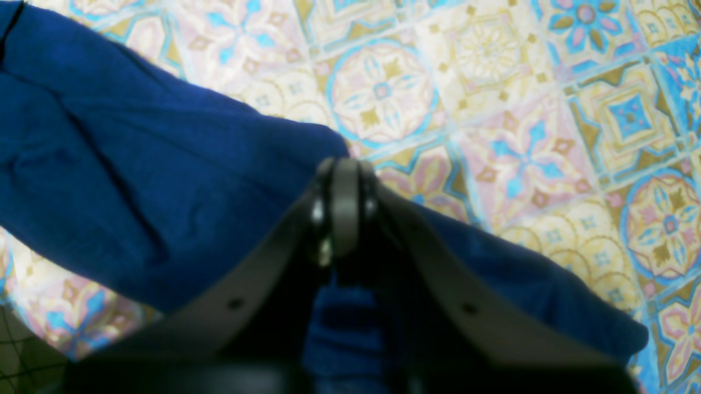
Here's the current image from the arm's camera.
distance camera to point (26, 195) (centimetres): 21
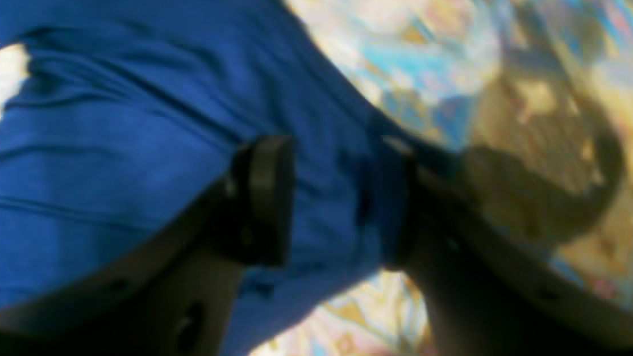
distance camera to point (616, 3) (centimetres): 15
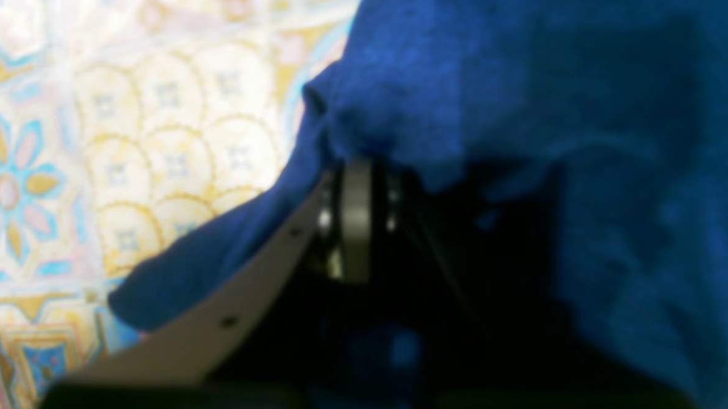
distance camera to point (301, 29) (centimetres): 13
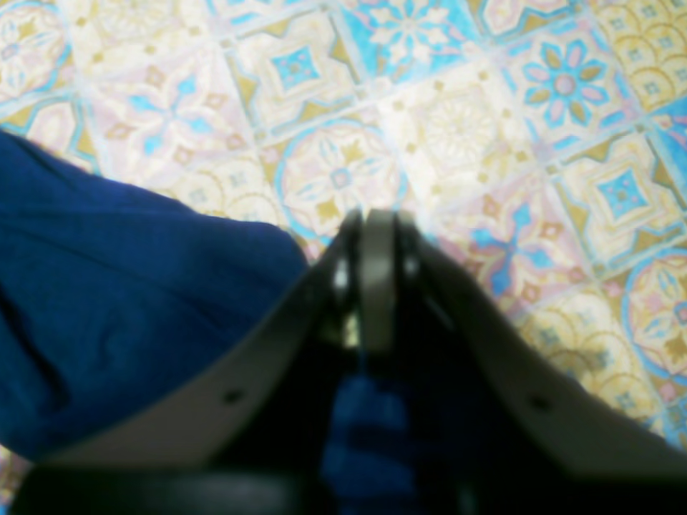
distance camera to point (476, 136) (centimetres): 26
